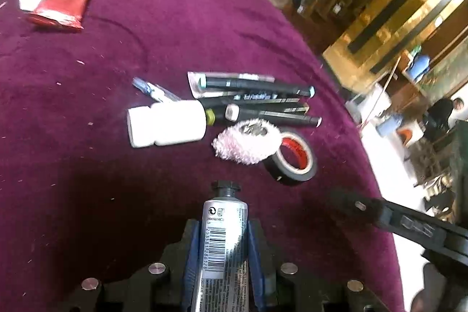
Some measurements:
need width of the bottle seen at (174, 121)
I need it in inches. Answer: 1.3
How much distance separates the camera from the bottle seen at (174, 121) (inches)? Answer: 6.6
Hey, which is nearer the camera, the purple cloth seen at (57, 203) or the tape roll? Answer: purple cloth
